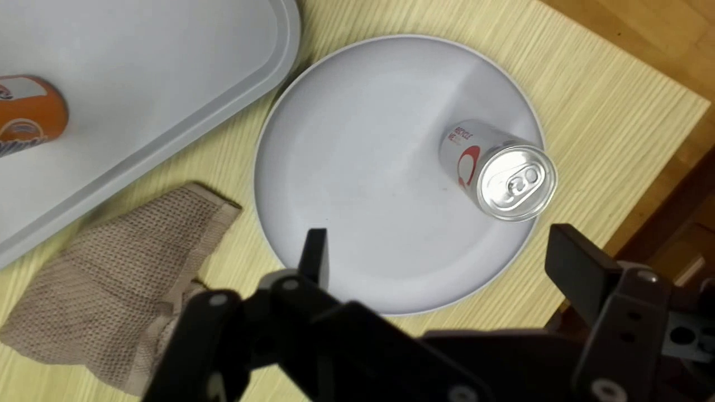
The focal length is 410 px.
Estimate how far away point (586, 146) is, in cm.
37.8
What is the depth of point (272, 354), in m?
0.111
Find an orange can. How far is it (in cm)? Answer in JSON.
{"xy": [33, 106], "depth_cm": 31.0}
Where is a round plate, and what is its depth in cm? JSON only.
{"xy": [351, 177], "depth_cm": 37.6}
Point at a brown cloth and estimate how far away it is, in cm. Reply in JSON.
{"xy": [98, 309], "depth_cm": 35.8}
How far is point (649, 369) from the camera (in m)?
0.074
